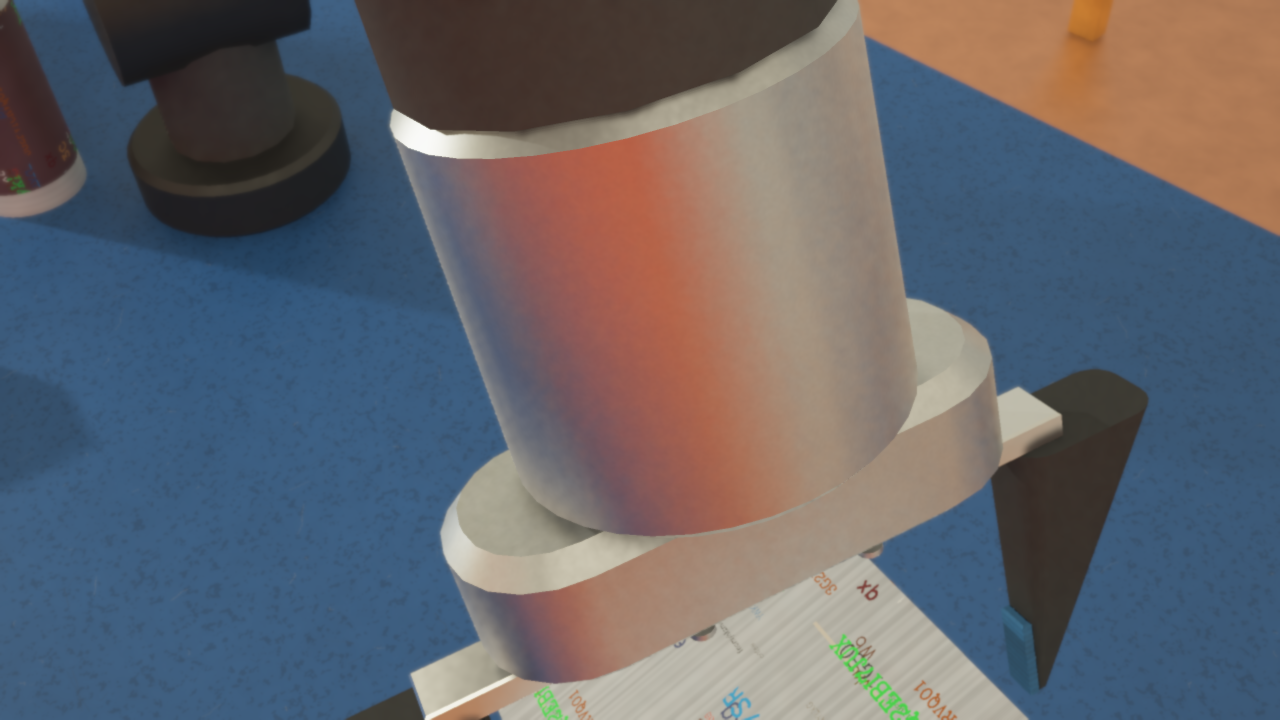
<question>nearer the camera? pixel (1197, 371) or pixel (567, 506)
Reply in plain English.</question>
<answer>Pixel (567, 506) is closest.</answer>
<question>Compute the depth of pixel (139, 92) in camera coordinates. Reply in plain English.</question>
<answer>Approximately 790 mm.</answer>
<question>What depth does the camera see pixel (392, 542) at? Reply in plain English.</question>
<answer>Its depth is about 536 mm.</answer>
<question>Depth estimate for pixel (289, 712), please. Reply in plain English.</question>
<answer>481 mm.</answer>
